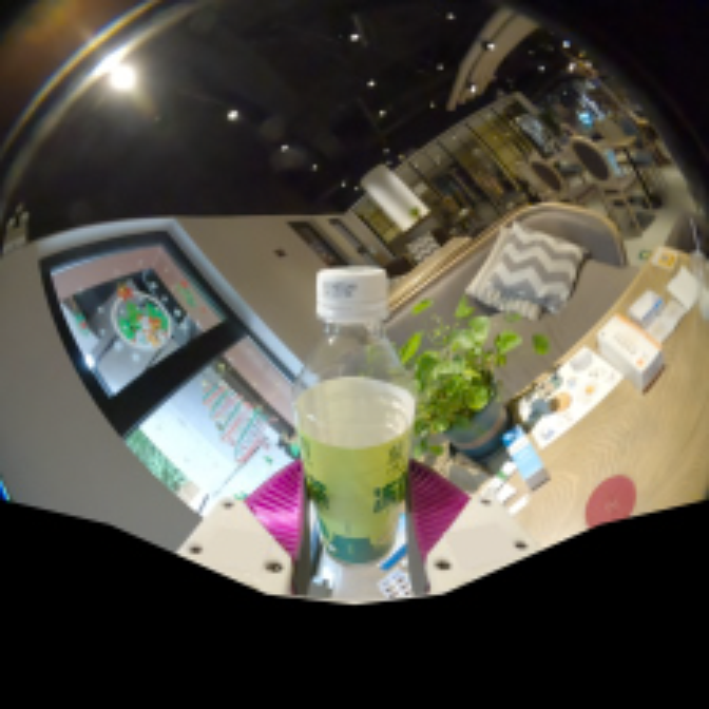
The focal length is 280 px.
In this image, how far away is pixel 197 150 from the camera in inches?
51.12

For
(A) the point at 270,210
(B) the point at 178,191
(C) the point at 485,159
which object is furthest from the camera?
(C) the point at 485,159

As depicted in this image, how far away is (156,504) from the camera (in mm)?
577

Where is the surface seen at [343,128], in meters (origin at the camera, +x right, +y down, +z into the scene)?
(-0.183, -3.210, 2.950)

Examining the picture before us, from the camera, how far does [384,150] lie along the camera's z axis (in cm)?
408.1

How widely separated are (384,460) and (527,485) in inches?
15.40

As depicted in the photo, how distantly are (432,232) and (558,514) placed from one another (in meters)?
3.879

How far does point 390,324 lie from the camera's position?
1.439 metres

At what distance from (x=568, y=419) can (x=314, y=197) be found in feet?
14.844

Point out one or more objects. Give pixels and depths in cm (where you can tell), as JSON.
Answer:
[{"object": "small green potted plant", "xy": [470, 365], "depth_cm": 40.8}, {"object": "pale table", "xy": [587, 447]}, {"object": "clear plastic bottle", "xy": [356, 428]}]

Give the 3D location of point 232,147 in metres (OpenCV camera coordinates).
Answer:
(-1.046, -1.741, 1.652)

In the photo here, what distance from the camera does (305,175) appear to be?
316.1 centimetres

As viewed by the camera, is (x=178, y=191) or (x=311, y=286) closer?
(x=178, y=191)

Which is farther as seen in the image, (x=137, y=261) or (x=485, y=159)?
(x=485, y=159)

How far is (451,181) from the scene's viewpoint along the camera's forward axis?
4928mm

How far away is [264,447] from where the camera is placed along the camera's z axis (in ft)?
4.296

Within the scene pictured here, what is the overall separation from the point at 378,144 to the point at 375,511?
5412mm

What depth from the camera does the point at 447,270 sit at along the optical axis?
1.346 meters
